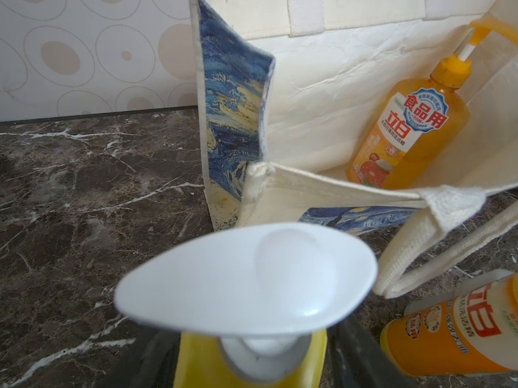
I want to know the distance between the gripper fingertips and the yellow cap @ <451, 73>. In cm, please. Approximately 33.5 cm
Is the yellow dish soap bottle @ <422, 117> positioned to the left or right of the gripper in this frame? Right
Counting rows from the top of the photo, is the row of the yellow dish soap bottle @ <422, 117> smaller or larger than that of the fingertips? Smaller
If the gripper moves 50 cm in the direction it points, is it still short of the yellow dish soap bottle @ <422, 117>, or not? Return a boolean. False
